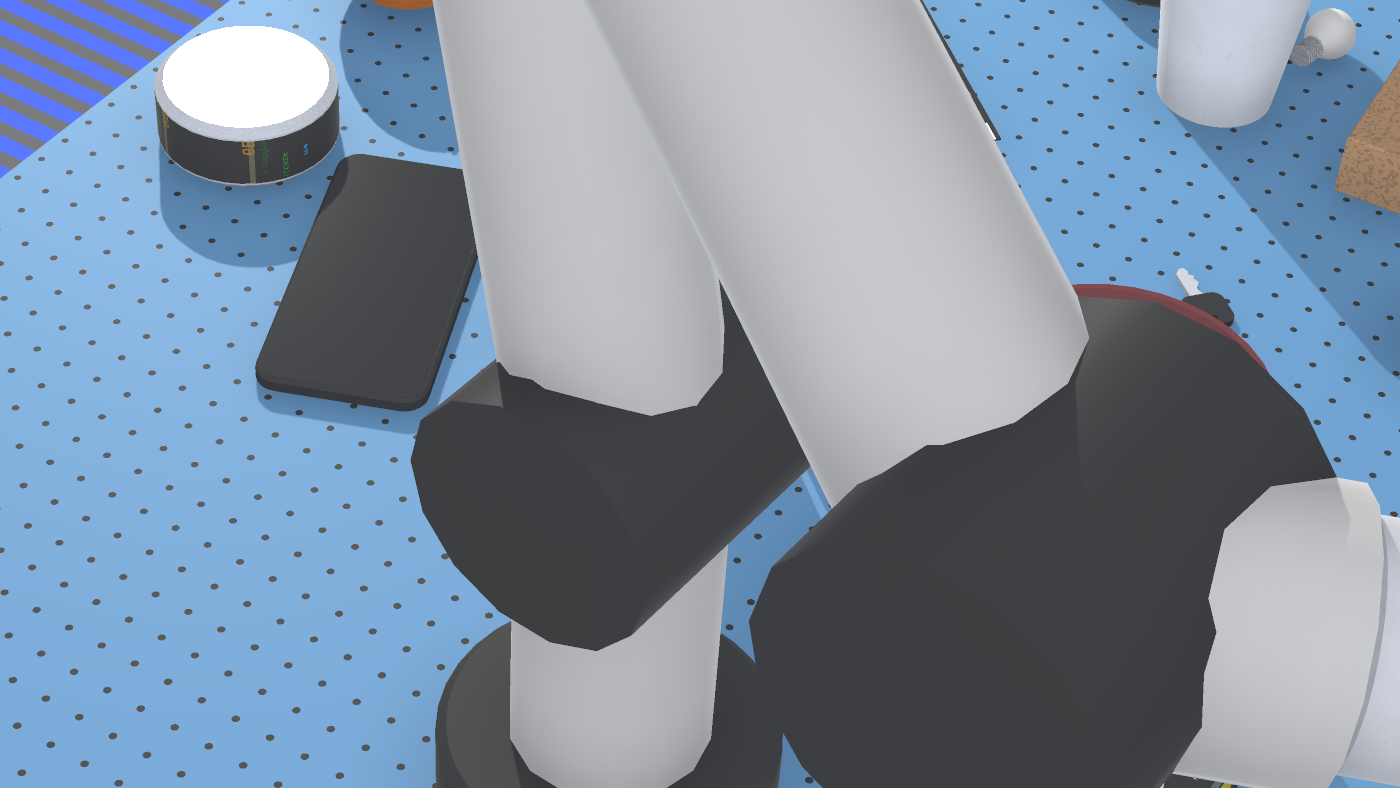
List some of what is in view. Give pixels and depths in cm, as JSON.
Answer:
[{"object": "phone", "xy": [374, 287], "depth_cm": 136.2}, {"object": "can", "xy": [247, 105], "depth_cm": 140.8}]

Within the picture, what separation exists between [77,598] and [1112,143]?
55.3 cm

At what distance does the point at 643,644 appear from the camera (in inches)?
42.08

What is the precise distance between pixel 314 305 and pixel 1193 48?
44.0 cm

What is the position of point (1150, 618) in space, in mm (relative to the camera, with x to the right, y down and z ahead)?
(101, 50, 682)

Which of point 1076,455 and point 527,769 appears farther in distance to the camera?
point 527,769

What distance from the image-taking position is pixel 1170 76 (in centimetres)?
148.8

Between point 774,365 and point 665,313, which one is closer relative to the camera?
point 774,365

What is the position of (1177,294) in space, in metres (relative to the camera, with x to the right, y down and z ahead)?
(0.219, -0.046, 1.401)

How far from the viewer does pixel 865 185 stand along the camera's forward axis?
2.396 ft

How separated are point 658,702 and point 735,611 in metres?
0.156

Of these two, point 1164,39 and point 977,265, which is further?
point 1164,39

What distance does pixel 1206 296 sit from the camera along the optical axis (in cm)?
139.6

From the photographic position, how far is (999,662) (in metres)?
0.673

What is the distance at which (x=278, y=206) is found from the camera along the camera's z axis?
1.411 m

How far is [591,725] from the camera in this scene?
1.098 m

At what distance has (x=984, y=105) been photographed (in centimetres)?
149.5

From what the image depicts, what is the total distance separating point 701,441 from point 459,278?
38.4 centimetres
